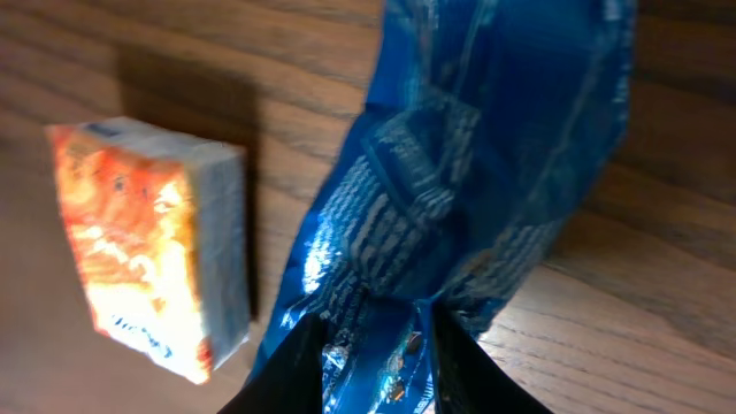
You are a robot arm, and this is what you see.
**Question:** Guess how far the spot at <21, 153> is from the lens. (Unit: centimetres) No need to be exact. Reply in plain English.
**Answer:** The spot at <21, 153> is at a depth of 16 centimetres.

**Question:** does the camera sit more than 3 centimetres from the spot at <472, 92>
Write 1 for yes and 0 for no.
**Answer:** 1

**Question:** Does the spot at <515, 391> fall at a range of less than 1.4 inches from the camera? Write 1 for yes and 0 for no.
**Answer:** 0

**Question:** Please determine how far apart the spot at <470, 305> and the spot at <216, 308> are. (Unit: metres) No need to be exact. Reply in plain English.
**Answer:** The distance separating the spot at <470, 305> and the spot at <216, 308> is roughly 0.07 metres.

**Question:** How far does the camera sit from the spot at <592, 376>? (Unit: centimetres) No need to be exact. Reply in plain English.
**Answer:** The depth of the spot at <592, 376> is 10 centimetres.

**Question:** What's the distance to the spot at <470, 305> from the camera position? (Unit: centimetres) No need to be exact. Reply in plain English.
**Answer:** In this image, the depth of the spot at <470, 305> is roughly 9 centimetres.

